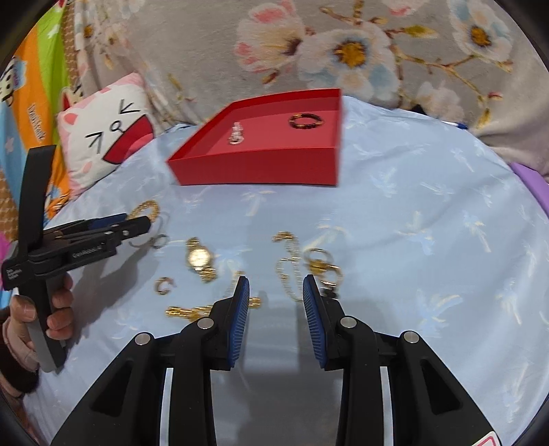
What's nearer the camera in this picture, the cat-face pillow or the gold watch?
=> The gold watch
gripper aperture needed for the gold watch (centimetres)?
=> Approx. 2.2 cm
